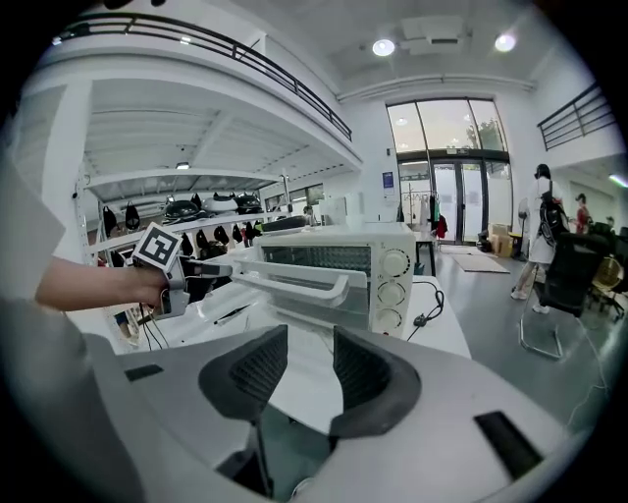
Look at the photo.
[INFO] depth at the point at <334, 321>: 0.37 metres
[INFO] farthest of the point at <214, 138> and the point at <413, 167>: the point at <413, 167>
[INFO] closest to lens, the point at <298, 178> or the point at <374, 279>: the point at <374, 279>
[INFO] viewer distance to the point at <433, 226>: 3.27 metres
[INFO] the point at <386, 213> depth: 3.92 metres
